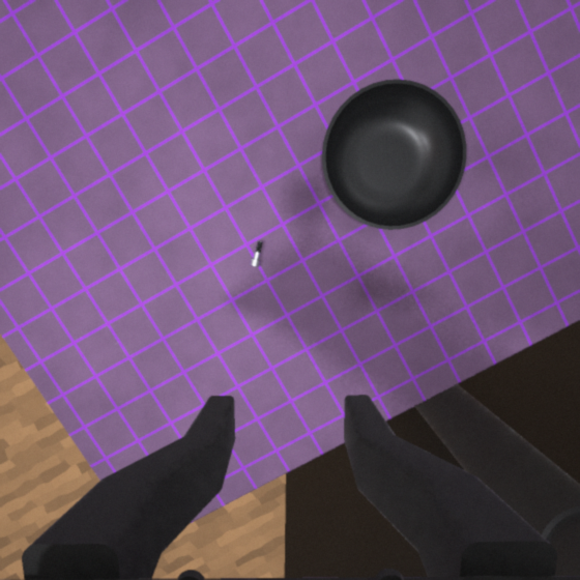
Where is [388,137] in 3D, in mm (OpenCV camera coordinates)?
(87, -134, 308)

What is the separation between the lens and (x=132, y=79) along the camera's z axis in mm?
306

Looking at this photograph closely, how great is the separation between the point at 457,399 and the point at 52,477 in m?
1.229

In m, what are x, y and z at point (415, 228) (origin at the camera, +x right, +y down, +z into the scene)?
(0.115, -0.056, 0.322)

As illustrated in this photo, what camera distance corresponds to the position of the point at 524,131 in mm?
312

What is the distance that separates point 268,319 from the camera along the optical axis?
33.2 centimetres

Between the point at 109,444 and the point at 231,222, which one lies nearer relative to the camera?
the point at 231,222

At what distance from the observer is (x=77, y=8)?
298 mm

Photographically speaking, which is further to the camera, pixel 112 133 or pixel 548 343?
pixel 548 343

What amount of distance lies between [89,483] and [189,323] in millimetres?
1114

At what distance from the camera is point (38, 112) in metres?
0.309

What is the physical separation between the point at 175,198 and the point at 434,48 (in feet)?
0.855

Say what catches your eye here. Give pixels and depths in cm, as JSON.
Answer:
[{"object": "bolt", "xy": [257, 255], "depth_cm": 31.7}, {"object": "bowl", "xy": [394, 154], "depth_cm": 31.0}]

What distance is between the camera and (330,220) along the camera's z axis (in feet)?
1.053

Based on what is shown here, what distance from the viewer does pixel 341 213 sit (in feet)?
1.051

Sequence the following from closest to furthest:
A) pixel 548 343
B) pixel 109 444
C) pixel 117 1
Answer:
pixel 117 1 < pixel 109 444 < pixel 548 343

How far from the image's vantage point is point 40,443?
109.8 centimetres

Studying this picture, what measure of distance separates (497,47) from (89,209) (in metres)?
0.386
